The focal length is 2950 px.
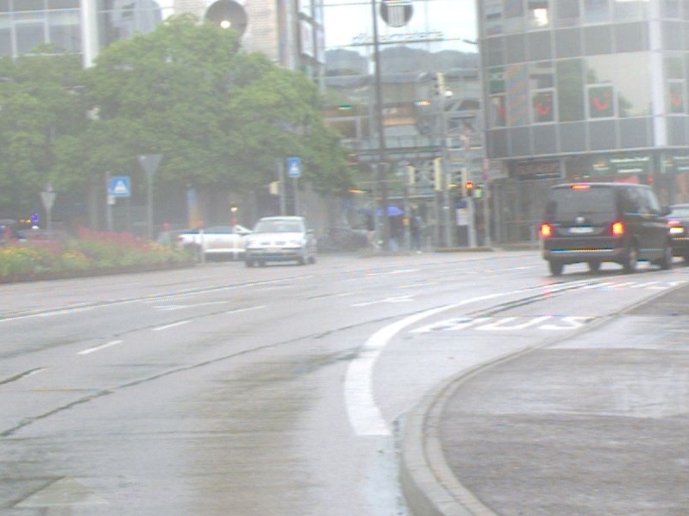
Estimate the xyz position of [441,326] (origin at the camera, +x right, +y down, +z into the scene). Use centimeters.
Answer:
(120, 85, 3667)

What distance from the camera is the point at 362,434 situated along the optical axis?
19952 mm

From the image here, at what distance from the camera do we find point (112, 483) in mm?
16608

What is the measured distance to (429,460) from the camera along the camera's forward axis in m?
16.0

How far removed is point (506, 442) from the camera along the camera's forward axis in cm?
1697

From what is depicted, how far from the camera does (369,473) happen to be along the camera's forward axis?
56.1ft

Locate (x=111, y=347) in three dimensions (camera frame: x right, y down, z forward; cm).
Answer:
(-267, 102, 3383)

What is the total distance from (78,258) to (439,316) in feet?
120

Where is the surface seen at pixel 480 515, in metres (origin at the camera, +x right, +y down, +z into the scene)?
(0.61, 1.15, 13.20)

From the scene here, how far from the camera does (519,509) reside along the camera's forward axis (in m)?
13.3

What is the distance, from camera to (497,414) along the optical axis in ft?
63.5

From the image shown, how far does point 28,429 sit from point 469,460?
622cm

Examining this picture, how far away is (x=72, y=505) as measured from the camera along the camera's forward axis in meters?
15.8

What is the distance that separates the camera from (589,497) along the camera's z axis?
1400 centimetres

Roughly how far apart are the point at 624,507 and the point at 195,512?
2.43m
